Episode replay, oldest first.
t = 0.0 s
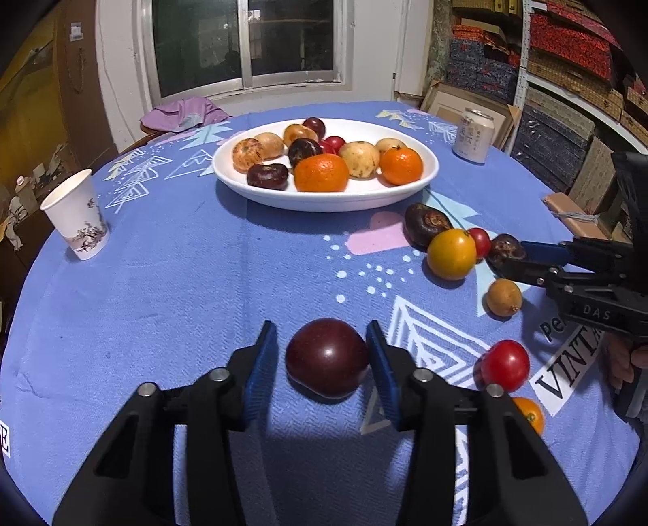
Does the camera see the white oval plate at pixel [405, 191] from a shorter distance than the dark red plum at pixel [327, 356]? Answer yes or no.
no
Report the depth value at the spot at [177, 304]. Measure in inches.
6.1
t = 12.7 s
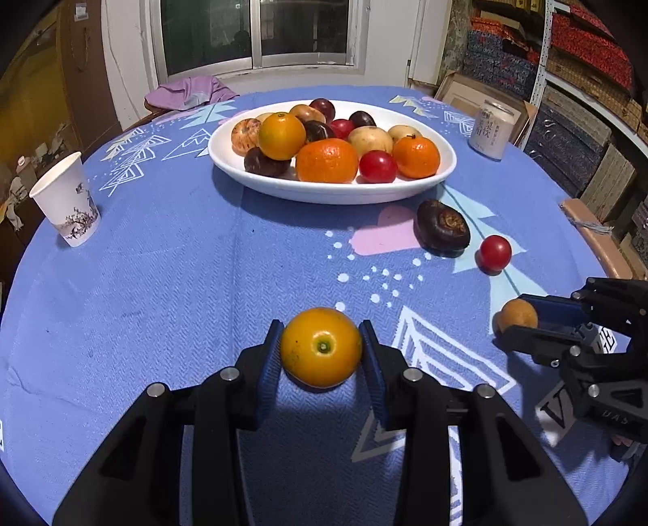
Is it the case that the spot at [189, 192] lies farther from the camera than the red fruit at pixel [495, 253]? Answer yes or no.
yes
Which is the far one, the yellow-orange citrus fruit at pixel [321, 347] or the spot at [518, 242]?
spot at [518, 242]
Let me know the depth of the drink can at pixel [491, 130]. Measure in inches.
10.6
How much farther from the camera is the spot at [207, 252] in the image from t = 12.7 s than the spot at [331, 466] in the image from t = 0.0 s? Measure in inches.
2.9
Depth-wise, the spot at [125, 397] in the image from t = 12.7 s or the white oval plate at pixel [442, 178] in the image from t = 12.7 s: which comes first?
spot at [125, 397] in the image from t = 12.7 s
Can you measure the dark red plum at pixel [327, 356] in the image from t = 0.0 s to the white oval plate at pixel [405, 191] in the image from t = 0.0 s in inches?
5.8
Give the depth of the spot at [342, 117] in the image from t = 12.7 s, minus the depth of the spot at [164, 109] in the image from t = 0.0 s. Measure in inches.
-17.9
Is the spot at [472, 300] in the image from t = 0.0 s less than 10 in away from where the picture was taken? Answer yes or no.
yes
